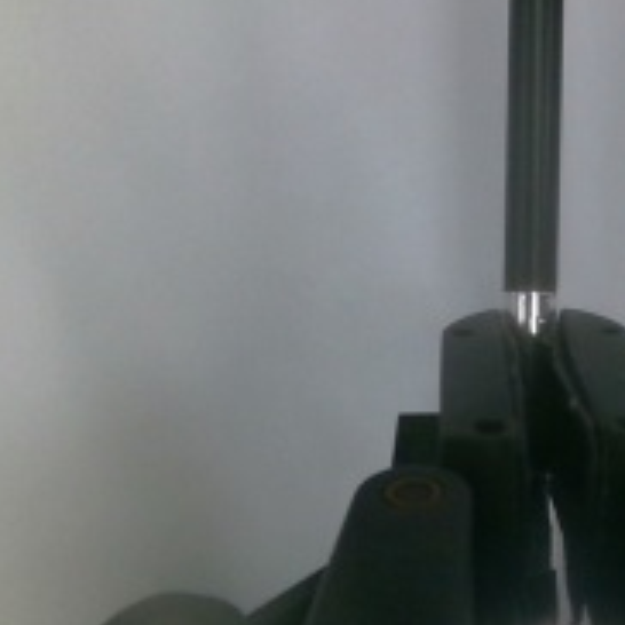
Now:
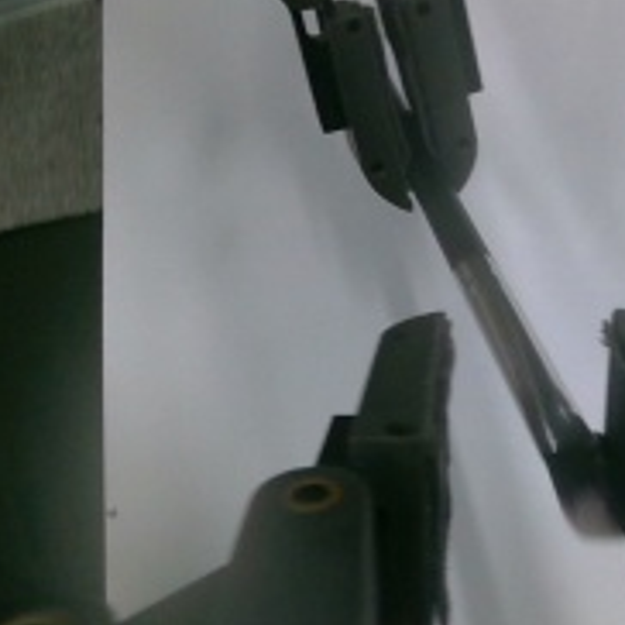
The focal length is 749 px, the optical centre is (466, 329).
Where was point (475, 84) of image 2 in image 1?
moved
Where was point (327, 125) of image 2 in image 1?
moved
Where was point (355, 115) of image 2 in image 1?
moved
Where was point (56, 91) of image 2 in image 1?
out of view
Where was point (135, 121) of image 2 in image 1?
out of view
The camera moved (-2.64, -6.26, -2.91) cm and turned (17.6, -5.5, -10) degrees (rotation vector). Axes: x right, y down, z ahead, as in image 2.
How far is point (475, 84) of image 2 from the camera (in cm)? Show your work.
Same point in image 1: it moved, so can't triangulate
Depth: about 15.7 cm
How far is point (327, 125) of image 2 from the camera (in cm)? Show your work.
Same point in image 1: it moved, so can't triangulate
Depth: about 14.9 cm
